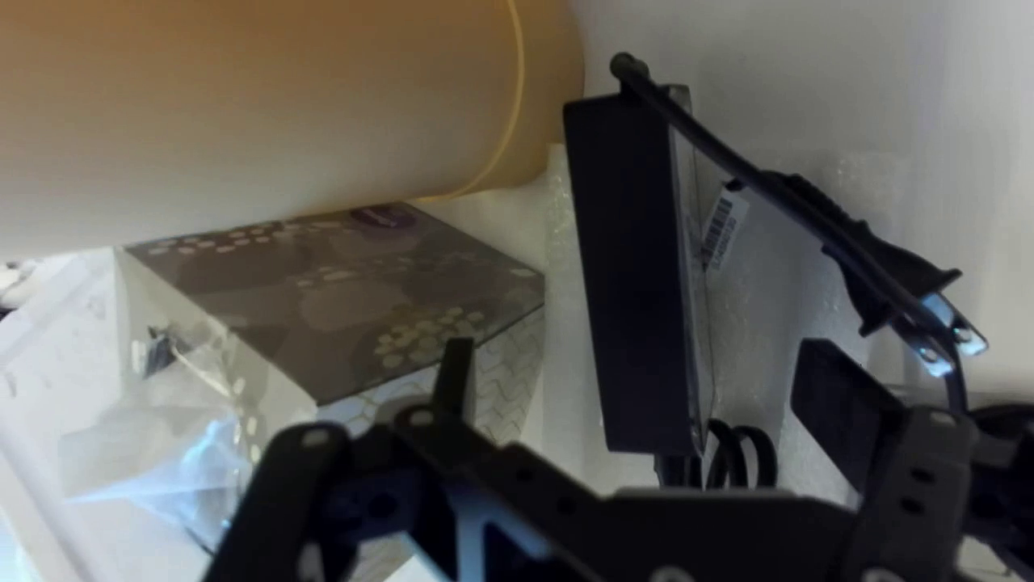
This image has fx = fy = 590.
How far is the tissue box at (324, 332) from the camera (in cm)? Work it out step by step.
Real size ≈ 15.4 cm
Endpoints: (122, 347), (541, 316)
Size in pixels = √((541 - 122)² + (347 - 316)²) = 420 px
Distance from the camera = focal length × real size / size in pixels = 590 × 15.4 / 420 = 21.6 cm
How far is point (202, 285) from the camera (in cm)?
19.3
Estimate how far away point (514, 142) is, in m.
0.202
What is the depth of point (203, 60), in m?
0.112
